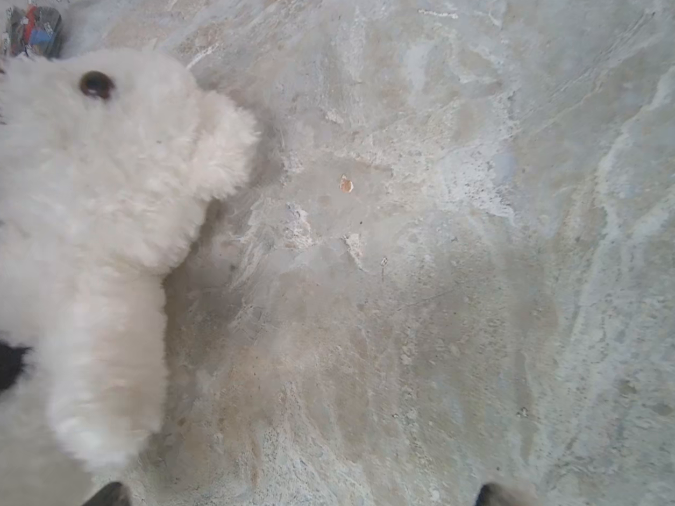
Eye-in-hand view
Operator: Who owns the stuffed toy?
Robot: I can't tell from the photo who owns it.
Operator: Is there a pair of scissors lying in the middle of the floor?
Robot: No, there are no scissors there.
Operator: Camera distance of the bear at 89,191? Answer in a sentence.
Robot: Along the camera's viewing axis, the bear at 89,191 is 17.0 cm out.
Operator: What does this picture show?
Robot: A fluffy white stuffed animal with a dark eye lies at the left on a worn, mottled grey surface, with a small dark bundle with red and blue parts in the top left corner and dark gripper tips at the bottom edge.
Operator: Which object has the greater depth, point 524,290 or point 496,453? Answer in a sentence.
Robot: When point 524,290 and point 496,453 are compared by camera distance, the farther is point 524,290.
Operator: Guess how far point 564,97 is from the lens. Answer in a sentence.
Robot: The camera sees point 564,97 at a depth of 22.6 cm.
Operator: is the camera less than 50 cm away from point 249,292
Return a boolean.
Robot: true
